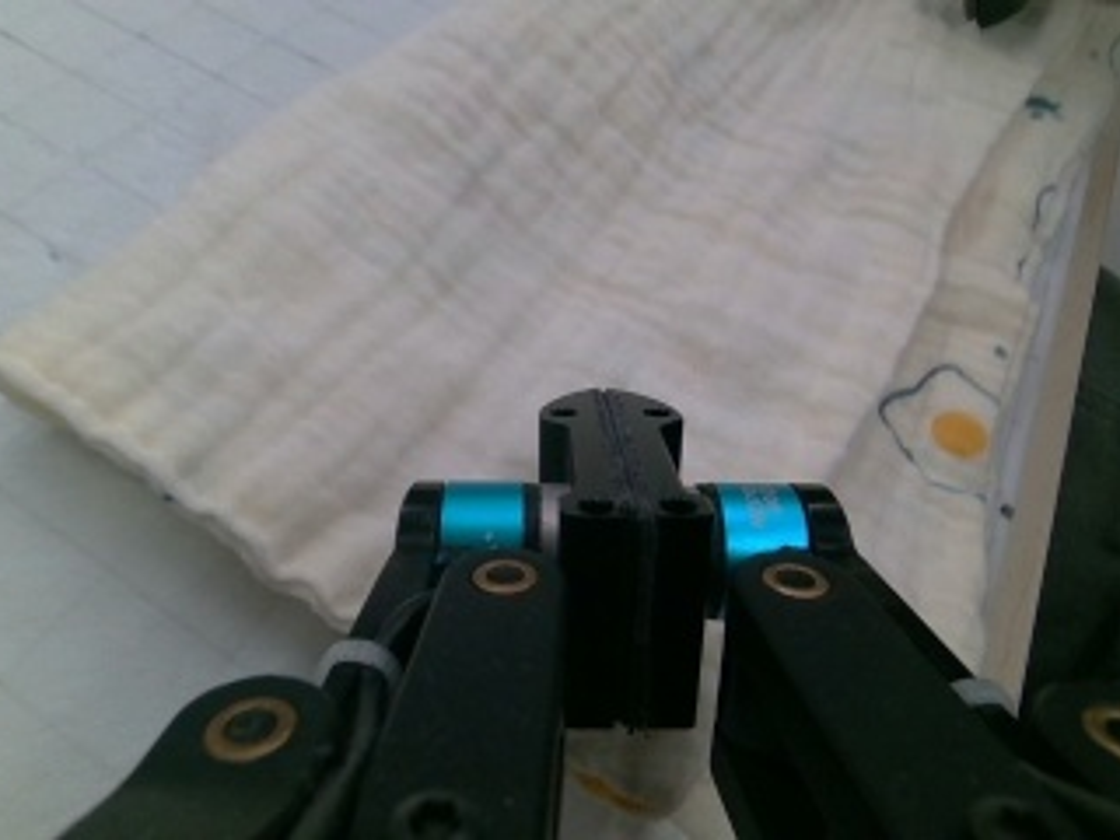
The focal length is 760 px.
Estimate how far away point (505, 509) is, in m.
0.08
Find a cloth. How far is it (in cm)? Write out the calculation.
Pixel: (575, 211)
Opposite edges: (113, 255), (1079, 345)
Apparent span = sqrt((1079 - 113)^2 + (345 - 255)^2) = 970 px
Actual span ≈ 19.8 cm
Depth = focal length * actual span / apparent span = 760 * 19.8 / 970 = 15.5 cm
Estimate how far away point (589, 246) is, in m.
0.16
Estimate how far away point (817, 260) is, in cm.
16.8
